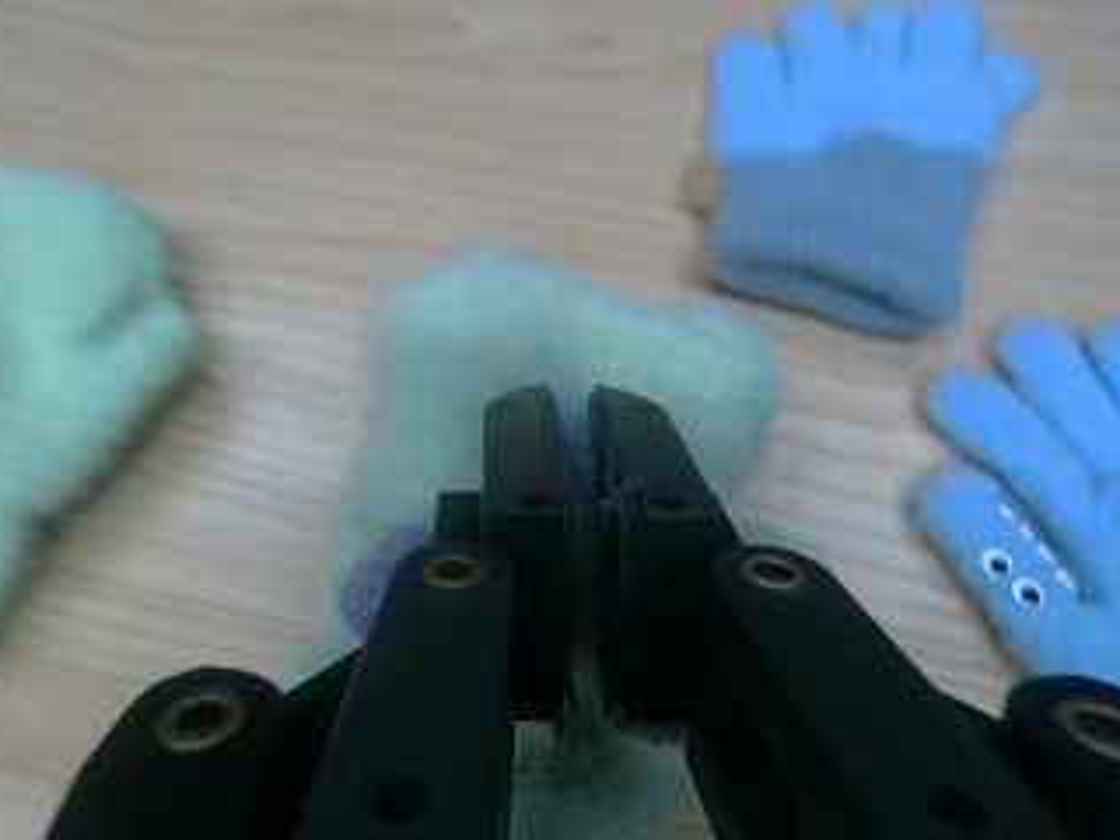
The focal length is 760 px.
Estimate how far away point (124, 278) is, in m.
0.17
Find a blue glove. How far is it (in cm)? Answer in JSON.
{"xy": [1083, 537], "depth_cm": 14.5}
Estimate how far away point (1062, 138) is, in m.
0.21
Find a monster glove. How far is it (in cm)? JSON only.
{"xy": [862, 113], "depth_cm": 20.3}
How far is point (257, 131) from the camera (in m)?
0.22
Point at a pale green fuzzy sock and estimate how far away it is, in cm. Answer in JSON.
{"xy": [22, 348], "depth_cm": 16.0}
